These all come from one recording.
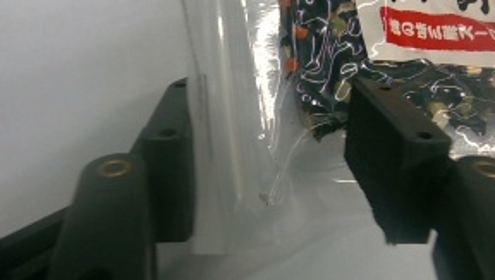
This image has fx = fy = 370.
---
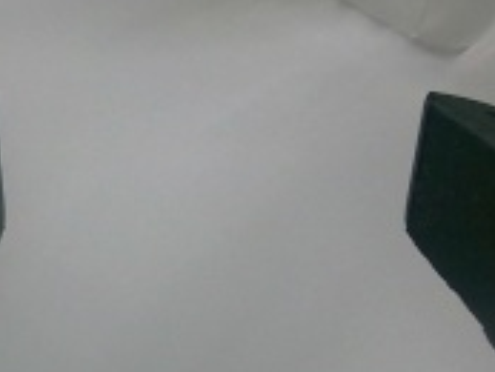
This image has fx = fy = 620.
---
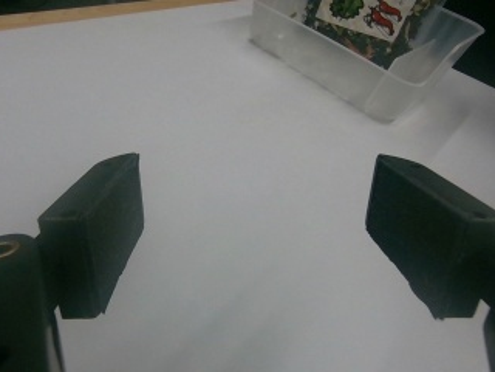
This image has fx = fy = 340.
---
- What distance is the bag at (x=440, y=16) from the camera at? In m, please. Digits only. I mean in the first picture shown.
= 0.127
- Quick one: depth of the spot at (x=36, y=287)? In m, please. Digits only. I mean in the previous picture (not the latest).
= 0.210
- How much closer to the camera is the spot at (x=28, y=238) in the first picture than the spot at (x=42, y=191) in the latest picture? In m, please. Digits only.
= 0.139
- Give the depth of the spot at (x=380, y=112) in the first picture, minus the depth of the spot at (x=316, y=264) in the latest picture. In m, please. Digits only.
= -0.134
